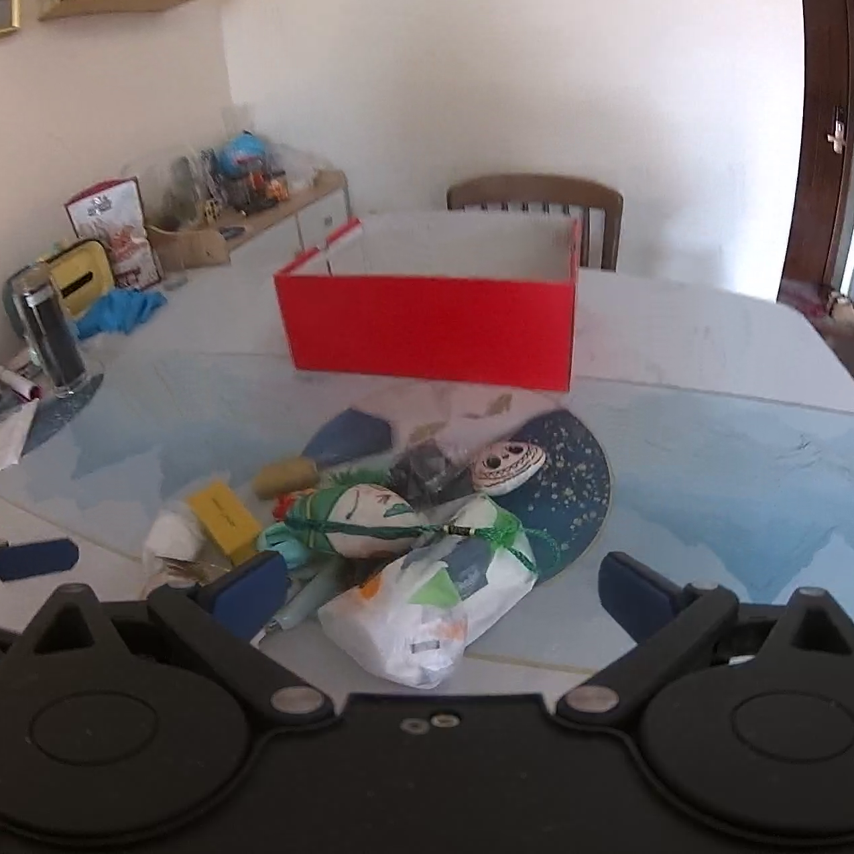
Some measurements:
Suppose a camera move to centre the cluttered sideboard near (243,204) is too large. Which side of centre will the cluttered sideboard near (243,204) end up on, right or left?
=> Right.
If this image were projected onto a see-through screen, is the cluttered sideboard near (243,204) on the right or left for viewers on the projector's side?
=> Left.
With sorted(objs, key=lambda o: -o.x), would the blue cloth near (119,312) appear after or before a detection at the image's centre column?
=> After.
